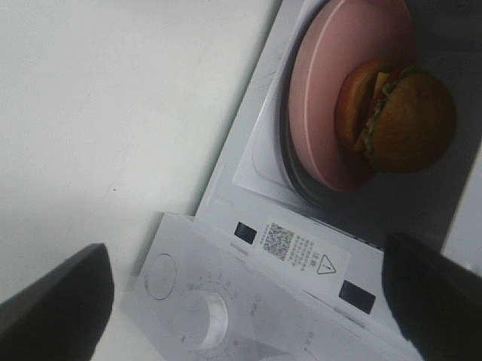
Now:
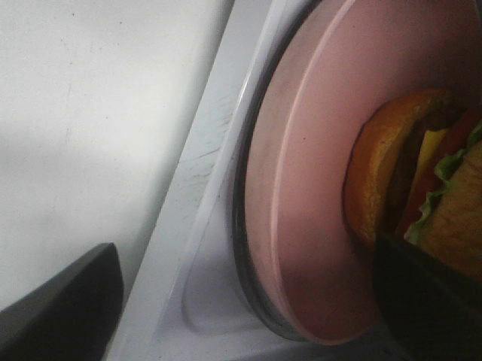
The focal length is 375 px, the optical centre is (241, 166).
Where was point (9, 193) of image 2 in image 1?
[176, 85]
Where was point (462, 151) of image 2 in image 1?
[396, 81]
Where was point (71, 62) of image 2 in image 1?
[206, 24]
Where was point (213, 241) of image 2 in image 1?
[268, 122]
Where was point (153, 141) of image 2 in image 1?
[234, 73]
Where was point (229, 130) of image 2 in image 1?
[281, 62]
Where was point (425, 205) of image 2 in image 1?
[377, 106]
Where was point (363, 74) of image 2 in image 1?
[347, 45]
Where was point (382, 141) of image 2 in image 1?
[357, 80]
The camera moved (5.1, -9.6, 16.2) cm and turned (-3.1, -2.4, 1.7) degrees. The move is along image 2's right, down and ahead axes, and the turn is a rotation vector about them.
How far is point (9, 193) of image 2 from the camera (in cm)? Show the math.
Same point in image 1: (176, 85)
Lens distortion: small
Corrected for the turn = (176, 85) rotated by (3.1, 2.4, -1.7) degrees = (189, 66)
Parallax in x = 189 - 9 = 180 px
Pixels from centre = 189 - 241 = -52 px
Depth = (focal length * move right - pixels from centre * move ahead) / parallax = (375 * 5.1 - (-52) * 16.2) / 180 = (1912.5 - (-842.4)) / 180 = 2754.9 / 180 = 15.3 cm
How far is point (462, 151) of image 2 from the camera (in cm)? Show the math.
Same point in image 1: (396, 81)
Lens distortion: small
Corrected for the turn = (396, 81) rotated by (3.1, 2.4, -1.7) degrees = (414, 53)
Parallax in y = 53 - 151 = -98 px
Pixels from centre = 53 - 166 = -113 px
Depth = (focal length * move down - pixels from centre * move ahead) / parallax = (375 * (-9.6) - (-113) * 16.2) / (-98) = (-3600 - (-1830.6)) / (-98) = -1769.4 / (-98) = 18.1 cm
